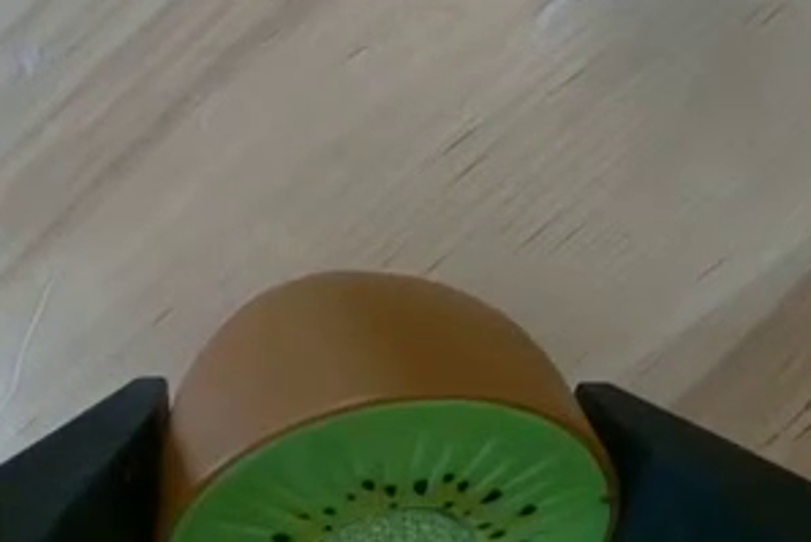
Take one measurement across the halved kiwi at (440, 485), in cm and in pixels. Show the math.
Real span ~ 4.5 cm
Edge pixels: (170, 464), (609, 499)
Span in the image = sqrt((609 - 170)**2 + (499 - 464)**2) = 440 px
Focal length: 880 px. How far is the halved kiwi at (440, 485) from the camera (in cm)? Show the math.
Distance from the camera = focal length * real span / span in the image = 880 * 4.5 / 440 = 9.0 cm
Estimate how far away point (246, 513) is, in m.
0.085
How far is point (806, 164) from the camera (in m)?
0.121
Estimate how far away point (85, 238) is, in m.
0.114
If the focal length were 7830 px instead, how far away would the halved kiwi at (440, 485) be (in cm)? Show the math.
Distance from the camera = focal length * real span / span in the image = 7830 * 4.5 / 440 = 80.1 cm
